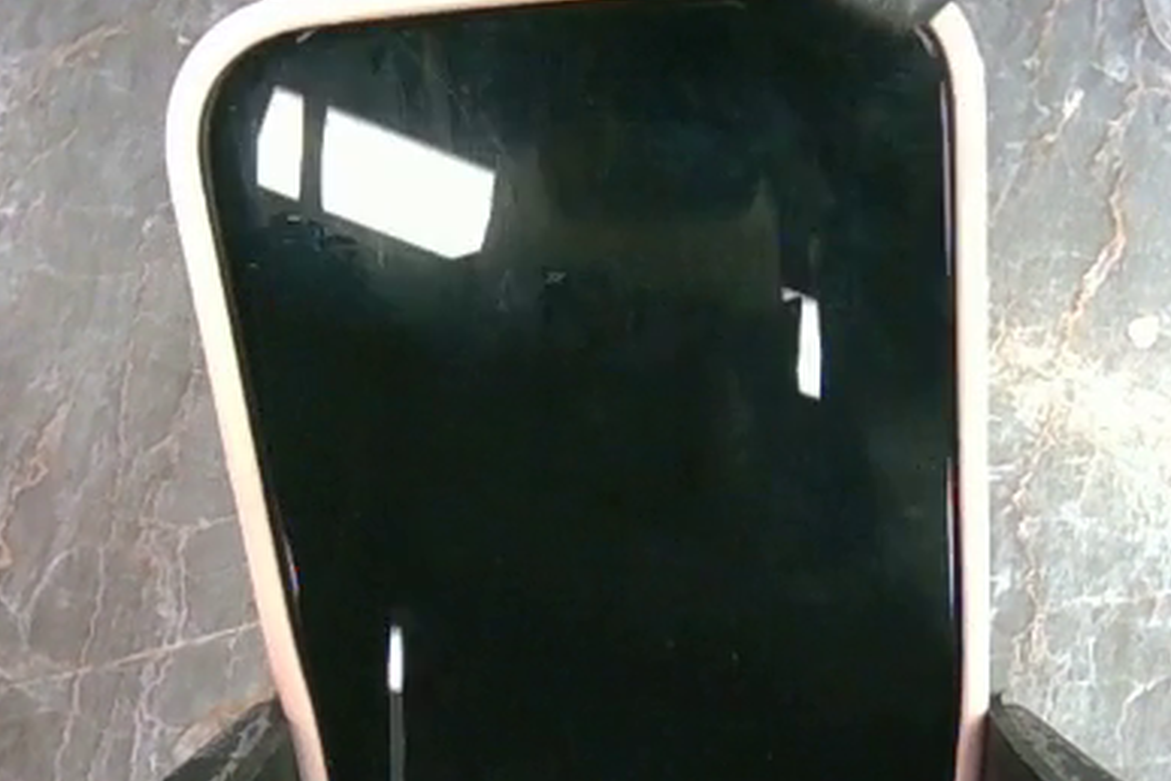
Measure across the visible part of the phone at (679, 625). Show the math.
Actual size ≈ 7.4 cm
Edges: (269, 654), (984, 604)
Size in the image = √((984 − 269)² + (654 − 604)²) = 717 px
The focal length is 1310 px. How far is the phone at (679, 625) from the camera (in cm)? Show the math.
Depth = focal length × actual size ÷ size in the image = 1310 × 7.4 ÷ 717 = 13.5 cm
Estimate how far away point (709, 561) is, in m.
0.133
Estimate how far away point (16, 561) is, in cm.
32.7
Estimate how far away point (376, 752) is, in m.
0.138
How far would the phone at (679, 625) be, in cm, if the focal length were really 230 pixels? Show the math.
Depth = focal length × actual size ÷ size in the image = 230 × 7.4 ÷ 717 = 2.4 cm
